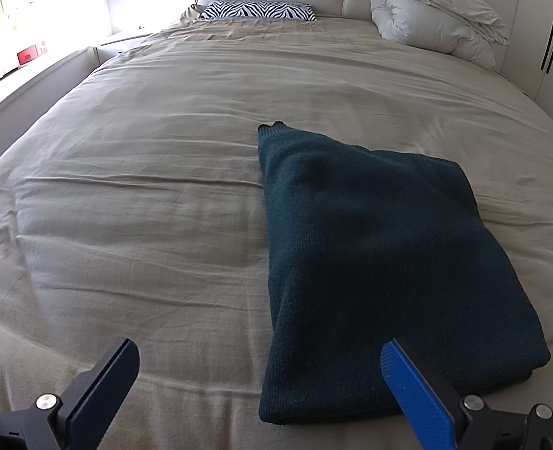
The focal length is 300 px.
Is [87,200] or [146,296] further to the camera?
[87,200]

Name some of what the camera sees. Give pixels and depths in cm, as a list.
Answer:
- zebra-print pillow (258, 10): 122.3 cm

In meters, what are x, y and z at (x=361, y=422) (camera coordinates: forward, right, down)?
(0.153, 0.057, 0.124)

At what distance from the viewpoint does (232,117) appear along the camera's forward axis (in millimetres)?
398

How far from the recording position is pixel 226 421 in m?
0.15

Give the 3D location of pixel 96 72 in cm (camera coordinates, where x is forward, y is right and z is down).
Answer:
(63.7, -48.9, -44.4)

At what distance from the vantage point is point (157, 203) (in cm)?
27.6

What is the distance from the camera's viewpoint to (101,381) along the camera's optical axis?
6.8 centimetres

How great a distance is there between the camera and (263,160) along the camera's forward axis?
314 millimetres

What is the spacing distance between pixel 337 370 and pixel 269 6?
64.25 inches

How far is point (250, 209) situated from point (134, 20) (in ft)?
6.78

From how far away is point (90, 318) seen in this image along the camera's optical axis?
0.19 m

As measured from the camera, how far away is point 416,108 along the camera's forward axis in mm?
500

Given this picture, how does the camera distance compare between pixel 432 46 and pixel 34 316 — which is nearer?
pixel 34 316

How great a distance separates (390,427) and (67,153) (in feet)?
1.59

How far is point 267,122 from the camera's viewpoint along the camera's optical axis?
0.40 metres

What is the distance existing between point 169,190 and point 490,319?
320 millimetres

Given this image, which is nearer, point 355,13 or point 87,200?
point 87,200
